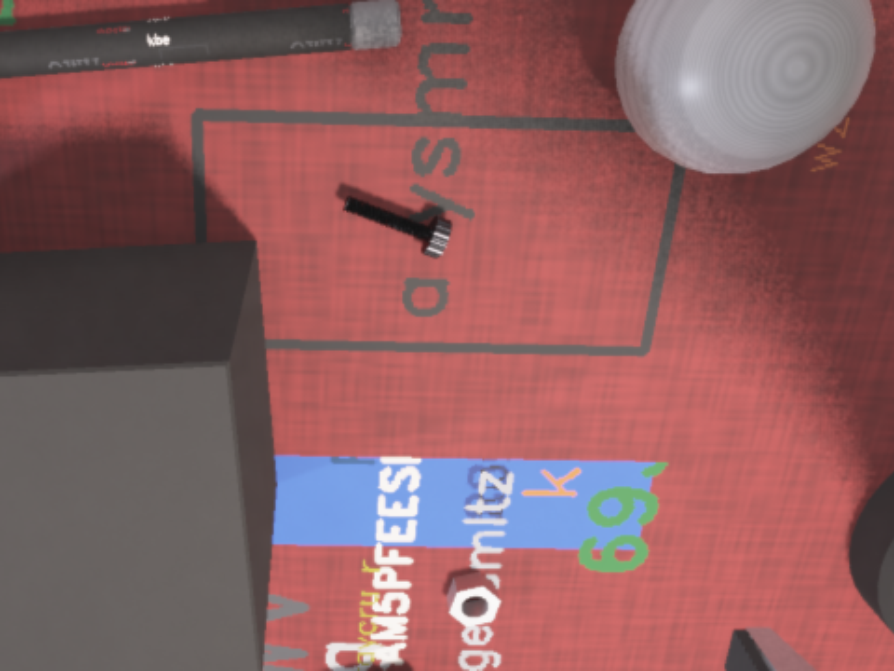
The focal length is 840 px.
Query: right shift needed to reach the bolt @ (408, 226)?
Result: Yes
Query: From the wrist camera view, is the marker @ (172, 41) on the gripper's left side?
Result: Yes
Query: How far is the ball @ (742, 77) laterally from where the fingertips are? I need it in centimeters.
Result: Right by 8.6 cm
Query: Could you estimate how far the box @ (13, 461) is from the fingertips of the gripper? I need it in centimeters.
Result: 9.7 cm
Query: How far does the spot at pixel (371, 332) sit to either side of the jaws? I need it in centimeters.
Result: Right by 0.9 cm
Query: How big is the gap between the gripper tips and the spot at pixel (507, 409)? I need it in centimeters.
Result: 17.1 cm
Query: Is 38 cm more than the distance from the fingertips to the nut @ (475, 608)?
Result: Yes
